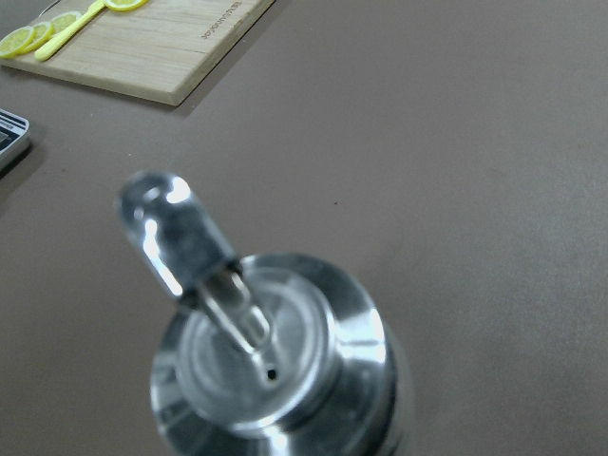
Measured from the camera, the farther of pixel (124, 246) and pixel (551, 285) is pixel (124, 246).
Looking through the camera, pixel (313, 51) is about 17.3 in away.
The estimated depth of pixel (122, 181) from the camera is 15.2 in.
Comparing how far pixel (240, 66) and pixel (139, 423) are from the camera, the nearer is pixel (139, 423).
The depth of pixel (446, 351) is 9.7 in.
Between pixel (446, 351) and pixel (551, 285), the distance is 2.9 in.
